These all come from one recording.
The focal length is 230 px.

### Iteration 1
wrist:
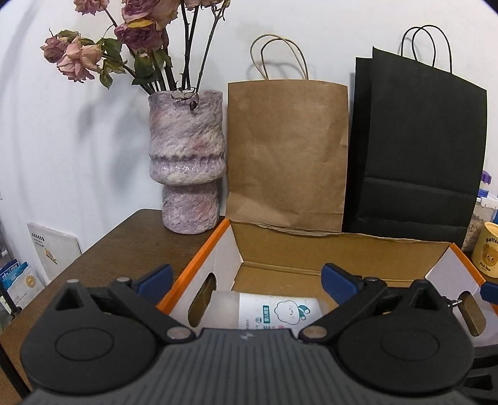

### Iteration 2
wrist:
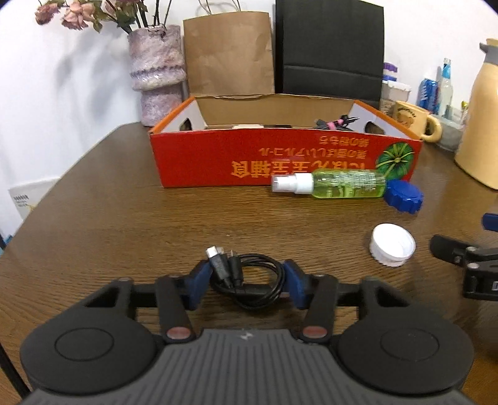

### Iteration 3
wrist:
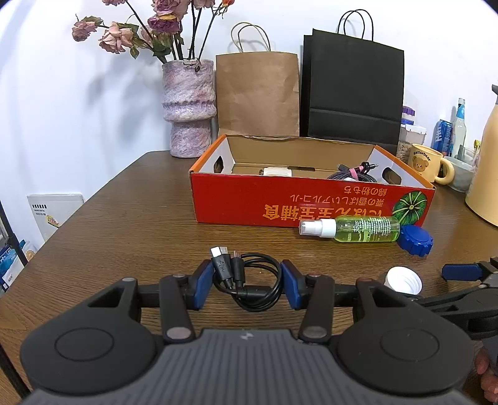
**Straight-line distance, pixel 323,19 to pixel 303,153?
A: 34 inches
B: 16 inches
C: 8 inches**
B

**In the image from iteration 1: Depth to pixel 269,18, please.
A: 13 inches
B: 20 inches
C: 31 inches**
A

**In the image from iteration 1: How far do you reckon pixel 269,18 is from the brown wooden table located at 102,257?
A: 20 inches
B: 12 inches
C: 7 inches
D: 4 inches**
A

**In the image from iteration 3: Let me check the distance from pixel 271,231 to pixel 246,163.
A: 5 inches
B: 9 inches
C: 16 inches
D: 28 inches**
B

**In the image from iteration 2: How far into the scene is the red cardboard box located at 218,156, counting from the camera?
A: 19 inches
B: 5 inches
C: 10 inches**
C

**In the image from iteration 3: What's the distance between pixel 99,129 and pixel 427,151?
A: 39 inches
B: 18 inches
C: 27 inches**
A

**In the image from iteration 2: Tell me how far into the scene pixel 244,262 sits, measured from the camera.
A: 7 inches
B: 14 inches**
A

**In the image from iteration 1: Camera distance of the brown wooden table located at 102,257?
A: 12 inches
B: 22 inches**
A

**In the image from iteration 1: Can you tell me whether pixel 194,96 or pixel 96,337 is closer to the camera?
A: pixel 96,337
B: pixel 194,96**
A

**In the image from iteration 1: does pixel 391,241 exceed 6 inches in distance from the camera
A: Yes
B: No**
A

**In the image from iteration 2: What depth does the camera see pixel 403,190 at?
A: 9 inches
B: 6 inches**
A

